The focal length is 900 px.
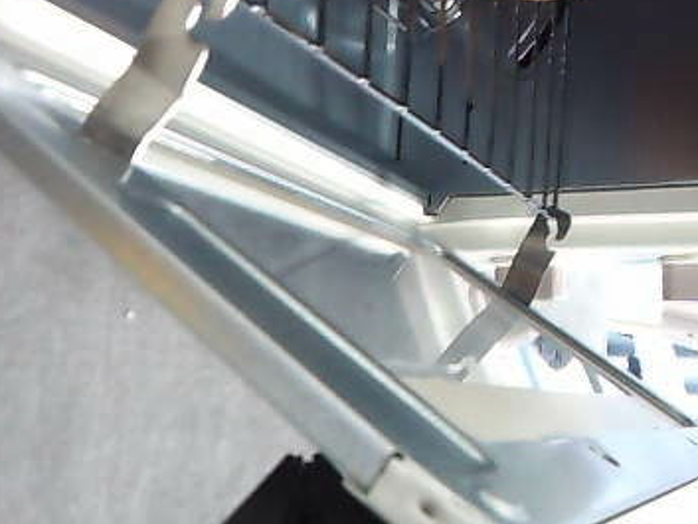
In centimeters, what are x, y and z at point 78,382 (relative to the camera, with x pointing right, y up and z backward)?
(-8.5, -3.8, -27.7)

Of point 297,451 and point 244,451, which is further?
point 297,451

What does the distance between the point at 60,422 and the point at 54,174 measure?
15.4cm

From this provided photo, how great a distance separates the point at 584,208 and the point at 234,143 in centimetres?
16.3

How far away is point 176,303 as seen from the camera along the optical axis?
0.397 feet

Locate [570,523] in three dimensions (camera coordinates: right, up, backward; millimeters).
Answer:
(27, -32, -111)

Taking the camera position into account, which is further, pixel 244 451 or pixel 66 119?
pixel 244 451

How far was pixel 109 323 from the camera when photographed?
28.9 cm

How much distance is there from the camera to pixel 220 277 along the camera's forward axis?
12.5 cm

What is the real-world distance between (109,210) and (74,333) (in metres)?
0.158

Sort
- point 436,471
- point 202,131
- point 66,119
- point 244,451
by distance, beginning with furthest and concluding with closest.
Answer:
point 244,451, point 202,131, point 66,119, point 436,471

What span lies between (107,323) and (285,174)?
97 millimetres

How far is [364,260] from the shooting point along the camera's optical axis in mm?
332

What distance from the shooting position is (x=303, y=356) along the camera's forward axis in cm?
11.3

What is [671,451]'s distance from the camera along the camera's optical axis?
201mm

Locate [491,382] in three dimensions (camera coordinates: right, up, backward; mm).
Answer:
(37, -31, -234)

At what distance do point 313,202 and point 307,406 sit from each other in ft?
0.832

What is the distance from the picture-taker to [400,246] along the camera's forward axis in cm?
39.7

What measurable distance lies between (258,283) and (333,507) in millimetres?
37

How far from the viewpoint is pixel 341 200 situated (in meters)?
0.384

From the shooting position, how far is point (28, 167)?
137 millimetres

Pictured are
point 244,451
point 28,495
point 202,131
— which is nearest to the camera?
point 28,495

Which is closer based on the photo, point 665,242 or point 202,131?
point 202,131
